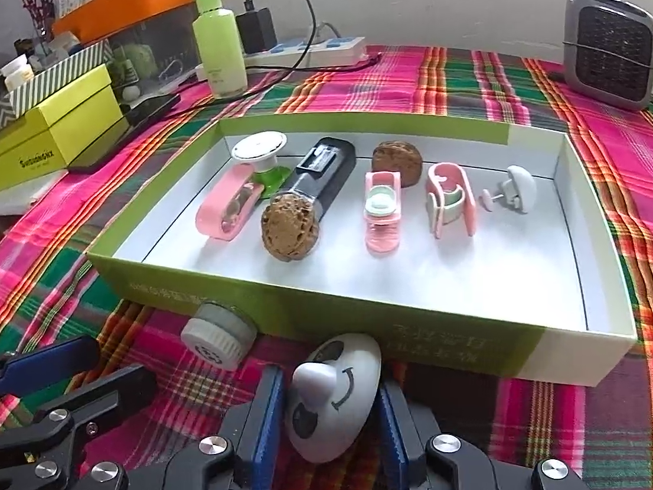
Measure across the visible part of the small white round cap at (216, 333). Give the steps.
True size ≈ 2.6 cm
Edges: (193, 316), (246, 354)
Size in pixels = √((246 − 193)² + (354 − 316)²) = 65 px
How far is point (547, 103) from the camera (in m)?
0.28
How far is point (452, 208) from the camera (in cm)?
17.1
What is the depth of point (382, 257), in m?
0.17
